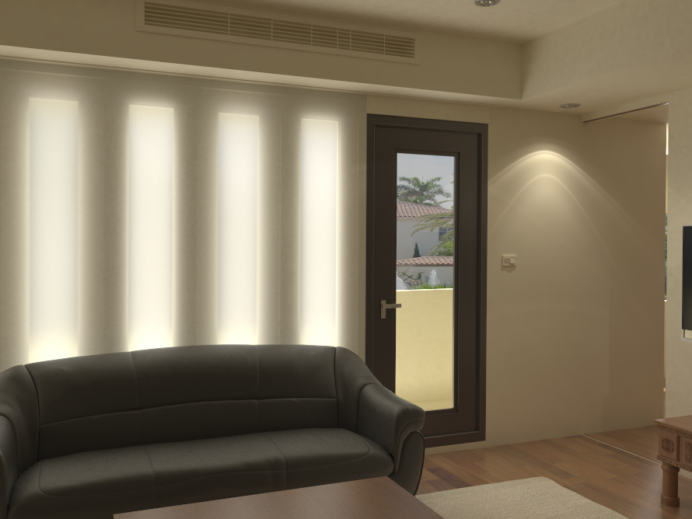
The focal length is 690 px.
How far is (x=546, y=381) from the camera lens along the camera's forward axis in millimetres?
5465

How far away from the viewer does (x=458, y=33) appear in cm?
469

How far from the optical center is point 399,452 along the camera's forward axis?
381cm

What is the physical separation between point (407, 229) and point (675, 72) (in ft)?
6.61

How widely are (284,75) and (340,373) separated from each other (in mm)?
1908

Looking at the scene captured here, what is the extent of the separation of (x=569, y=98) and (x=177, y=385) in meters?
3.30

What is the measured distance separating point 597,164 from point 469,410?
227cm

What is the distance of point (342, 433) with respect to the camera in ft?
13.1

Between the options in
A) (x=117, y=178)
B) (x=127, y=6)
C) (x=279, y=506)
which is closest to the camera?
(x=279, y=506)

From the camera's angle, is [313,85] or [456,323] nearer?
[313,85]

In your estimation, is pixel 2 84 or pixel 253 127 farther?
pixel 253 127

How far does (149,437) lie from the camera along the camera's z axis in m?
3.88

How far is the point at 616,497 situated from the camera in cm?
422

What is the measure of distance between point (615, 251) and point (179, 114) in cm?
365

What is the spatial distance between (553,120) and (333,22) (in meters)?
2.06

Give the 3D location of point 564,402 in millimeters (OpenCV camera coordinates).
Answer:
(1764, 1156, 5538)

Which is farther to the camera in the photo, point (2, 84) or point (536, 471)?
point (536, 471)

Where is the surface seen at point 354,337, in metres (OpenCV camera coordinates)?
(0.06, 0.54, 4.82)

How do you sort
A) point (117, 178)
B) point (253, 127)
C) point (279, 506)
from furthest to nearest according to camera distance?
point (253, 127), point (117, 178), point (279, 506)

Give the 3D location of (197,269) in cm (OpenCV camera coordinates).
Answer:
(-94, 7, 440)

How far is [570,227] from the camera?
5514mm

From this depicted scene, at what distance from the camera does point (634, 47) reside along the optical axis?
3.95 meters

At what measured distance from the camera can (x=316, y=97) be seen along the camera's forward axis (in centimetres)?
467
